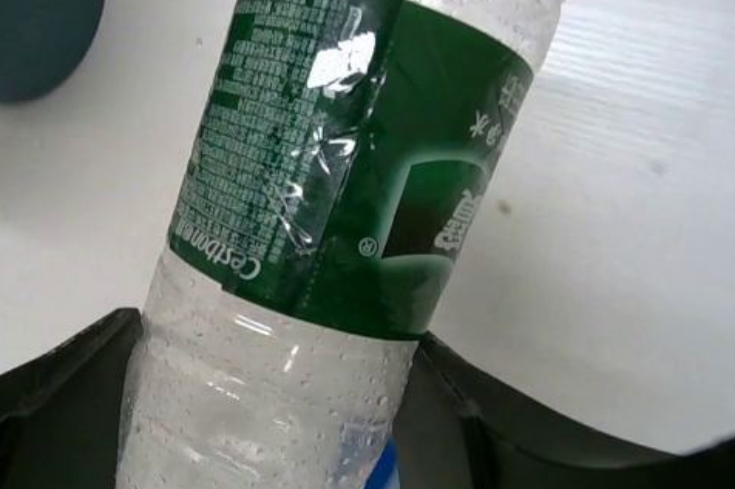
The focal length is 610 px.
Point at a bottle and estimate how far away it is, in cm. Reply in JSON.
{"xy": [397, 13], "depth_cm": 9.7}
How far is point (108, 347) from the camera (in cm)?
11.9
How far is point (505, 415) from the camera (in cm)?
8.1
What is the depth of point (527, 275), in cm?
32.0
